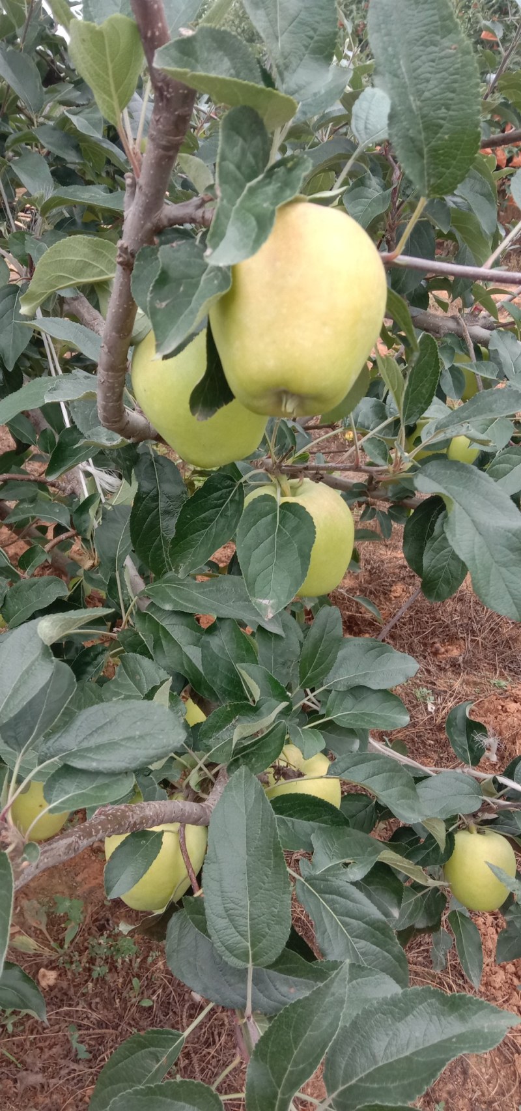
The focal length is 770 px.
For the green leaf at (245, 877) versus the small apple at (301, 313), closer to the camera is the small apple.
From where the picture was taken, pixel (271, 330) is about 288 mm away.
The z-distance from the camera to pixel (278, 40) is 301 mm.
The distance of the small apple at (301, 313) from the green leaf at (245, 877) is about 280 mm.
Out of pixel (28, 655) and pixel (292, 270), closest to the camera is pixel (292, 270).
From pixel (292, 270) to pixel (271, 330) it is 22 mm.
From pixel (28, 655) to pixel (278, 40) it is 295 mm.
